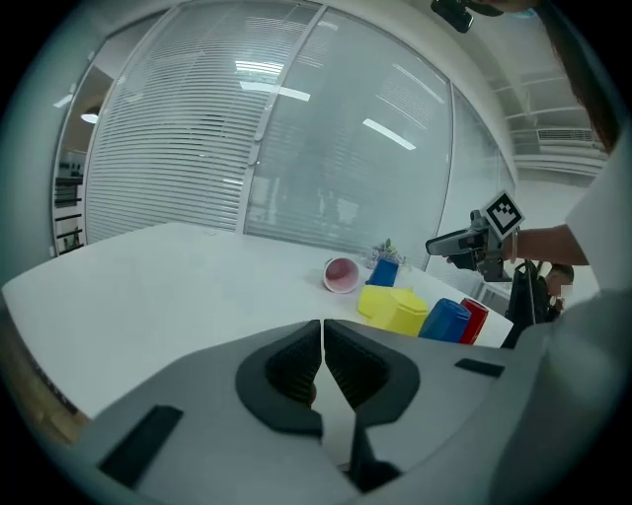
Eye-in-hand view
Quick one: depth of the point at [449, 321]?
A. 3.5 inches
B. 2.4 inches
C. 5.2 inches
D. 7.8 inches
C

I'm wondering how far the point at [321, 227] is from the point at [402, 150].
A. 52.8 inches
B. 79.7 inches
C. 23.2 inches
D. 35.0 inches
C

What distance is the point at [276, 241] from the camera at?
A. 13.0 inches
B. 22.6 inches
B

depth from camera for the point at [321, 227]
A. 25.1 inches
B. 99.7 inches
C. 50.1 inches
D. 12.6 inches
A

